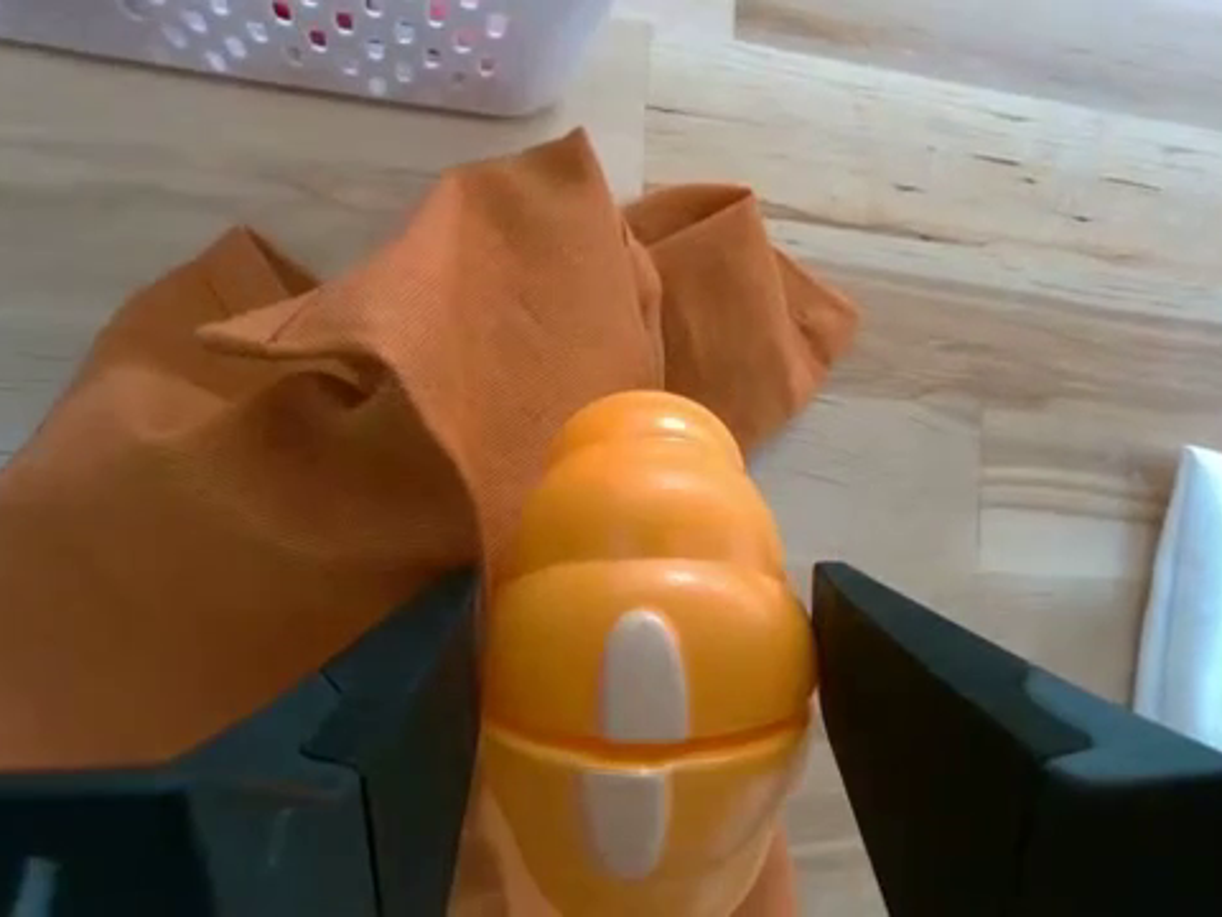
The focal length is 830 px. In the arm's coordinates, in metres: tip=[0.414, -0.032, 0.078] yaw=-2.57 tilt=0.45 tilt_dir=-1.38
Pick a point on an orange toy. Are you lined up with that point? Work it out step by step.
Orange toy: pixel (650, 671)
Spot straight below the gripper: (660, 599)
Gap right in the picture ≈ -0.007 m
Gap up in the picture ≈ -0.005 m
Picture right, in the arm's axes = (cos(yaw), sin(yaw)) = (cos(-2.57), sin(-2.57)) = (-0.841, -0.541)
Picture up, in the arm's axes = (-sin(yaw), cos(yaw)) = (0.541, -0.841)
Move = gap right · picture right + gap up · picture up = -0.007 · (-0.841, -0.541) + (-0.005) · (0.541, -0.841) = (0.003, 0.008) m
Target = tip + move = (0.414, -0.032) + (0.003, 0.008) = (0.417, -0.024) m
Length of the move = √(0.003² + 0.008²) = 0.009 m
Lined up (within 0.02 m)? 0.009 < 0.02, so yes
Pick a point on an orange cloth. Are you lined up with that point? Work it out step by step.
Orange cloth: pixel (276, 459)
Spot straight below the gripper: (660, 599)
Gap right in the picture ≈ -0.056 m
Gap up in the picture ≈ 0.020 m
Picture right, in the arm's axes = (cos(yaw), sin(yaw)) = (cos(-2.57), sin(-2.57)) = (-0.841, -0.541)
Picture up, in the arm's axes = (-sin(yaw), cos(yaw)) = (0.541, -0.841)
Move = gap right · picture right + gap up · picture up = -0.056 · (-0.841, -0.541) + 0.020 · (0.541, -0.841) = (0.058, 0.013) m
Target = tip + move = (0.414, -0.032) + (0.058, 0.013) = (0.472, -0.019) m
Length of the move = √(0.058² + 0.013²) = 0.059 m
Lined up (within 0.02 m)? 0.059 ≥ 0.02, so no
